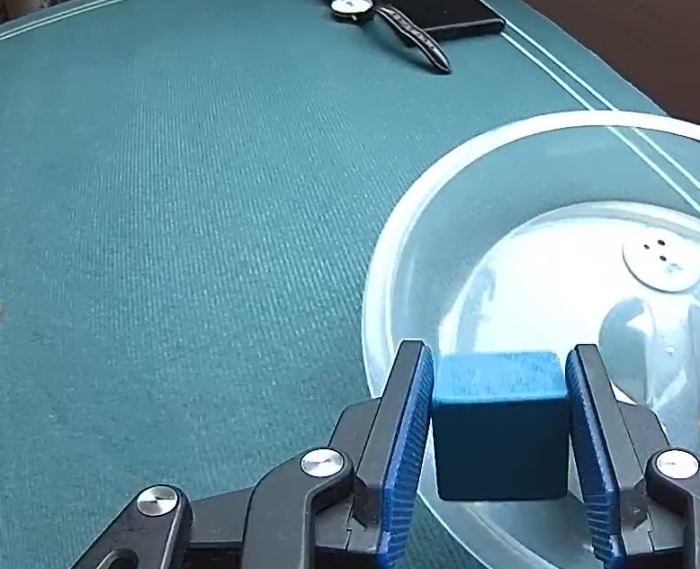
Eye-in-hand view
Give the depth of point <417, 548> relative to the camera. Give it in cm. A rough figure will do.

~16 cm

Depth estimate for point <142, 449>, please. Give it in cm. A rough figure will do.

~18 cm

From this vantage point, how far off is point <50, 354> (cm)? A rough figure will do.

~21 cm

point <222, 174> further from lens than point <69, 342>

yes

